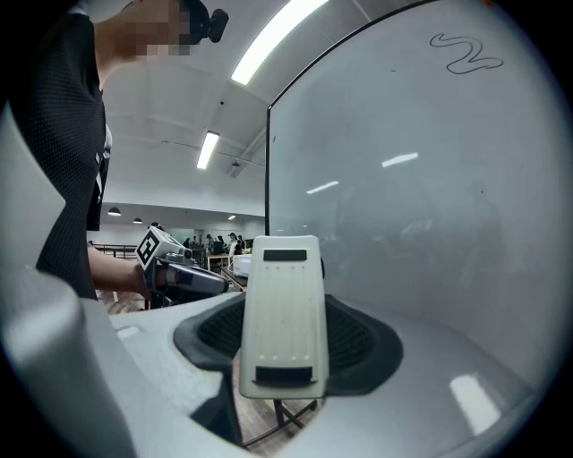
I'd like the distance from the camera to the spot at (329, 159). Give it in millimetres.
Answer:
246 millimetres
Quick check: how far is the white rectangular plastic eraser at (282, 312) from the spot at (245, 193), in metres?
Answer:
4.694 metres
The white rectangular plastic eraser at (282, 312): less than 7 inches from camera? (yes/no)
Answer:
yes
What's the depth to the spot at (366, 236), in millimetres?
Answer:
188 millimetres
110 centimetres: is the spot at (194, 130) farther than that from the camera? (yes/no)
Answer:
yes
